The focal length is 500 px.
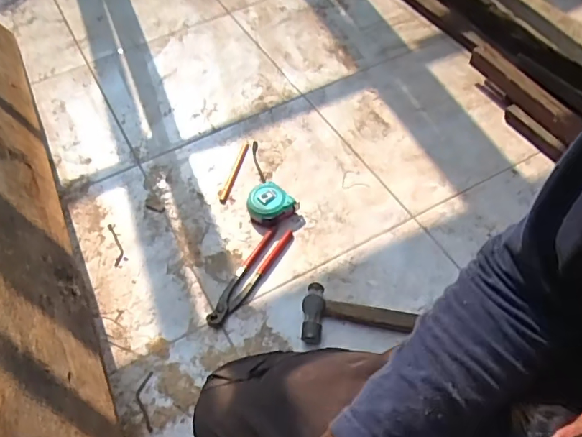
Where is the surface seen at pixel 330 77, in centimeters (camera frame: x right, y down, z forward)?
(9.4, -34.0, 120.7)

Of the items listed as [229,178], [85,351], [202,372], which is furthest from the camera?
[229,178]

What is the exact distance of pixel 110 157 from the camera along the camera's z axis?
3.508ft

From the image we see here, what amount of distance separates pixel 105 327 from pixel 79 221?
0.247 metres

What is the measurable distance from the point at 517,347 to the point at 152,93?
1.040 meters

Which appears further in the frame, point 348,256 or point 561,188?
point 348,256

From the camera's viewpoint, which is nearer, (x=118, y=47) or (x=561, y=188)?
(x=561, y=188)

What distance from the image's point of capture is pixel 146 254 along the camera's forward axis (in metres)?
0.917

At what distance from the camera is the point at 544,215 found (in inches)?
13.01

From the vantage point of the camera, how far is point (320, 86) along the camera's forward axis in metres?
1.203

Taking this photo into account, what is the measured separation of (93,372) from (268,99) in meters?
0.749

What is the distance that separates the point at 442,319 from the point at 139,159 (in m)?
0.843

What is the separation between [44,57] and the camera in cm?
128.7

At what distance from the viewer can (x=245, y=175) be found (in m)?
1.020

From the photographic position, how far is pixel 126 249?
3.038 feet

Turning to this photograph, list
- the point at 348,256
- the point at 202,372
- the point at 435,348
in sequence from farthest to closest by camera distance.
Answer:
1. the point at 348,256
2. the point at 202,372
3. the point at 435,348

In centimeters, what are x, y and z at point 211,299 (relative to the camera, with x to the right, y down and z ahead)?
(-13.7, 13.8, 86.3)

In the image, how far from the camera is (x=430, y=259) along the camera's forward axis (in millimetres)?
887

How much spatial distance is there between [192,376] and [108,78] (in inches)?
31.88

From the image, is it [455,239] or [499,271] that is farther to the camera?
[455,239]

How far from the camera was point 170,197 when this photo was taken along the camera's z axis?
99.3 cm

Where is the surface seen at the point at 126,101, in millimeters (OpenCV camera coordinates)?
(-387, -275, 1164)

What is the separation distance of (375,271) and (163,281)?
0.370m
